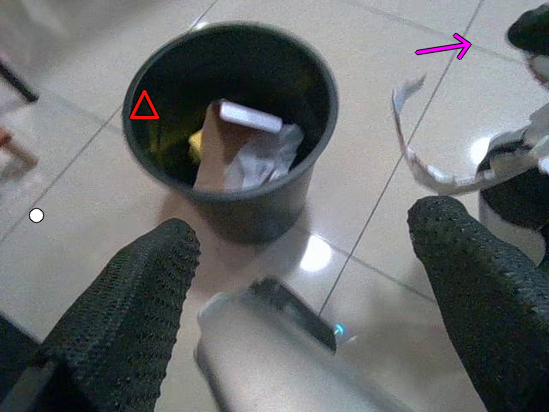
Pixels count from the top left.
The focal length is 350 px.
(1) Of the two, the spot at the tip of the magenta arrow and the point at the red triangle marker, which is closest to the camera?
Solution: the point at the red triangle marker
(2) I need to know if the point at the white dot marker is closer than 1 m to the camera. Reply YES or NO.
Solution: YES
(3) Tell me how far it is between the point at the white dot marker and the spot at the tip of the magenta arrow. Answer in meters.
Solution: roughly 0.953 m
